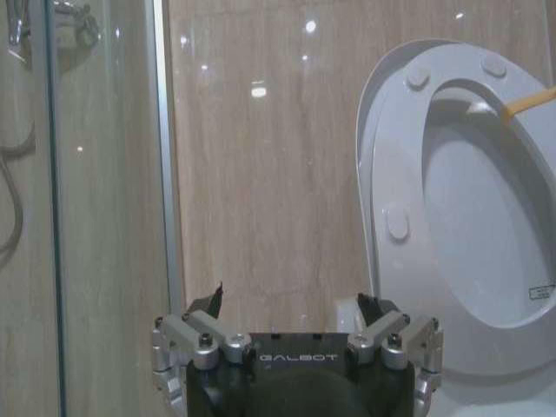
[INFO] the lid located at [469, 217] camera range (inches): 19.6
[INFO] the surface at [128, 233] camera range (inches): 21.5
[INFO] the surface at [527, 352] camera range (inches): 16.7
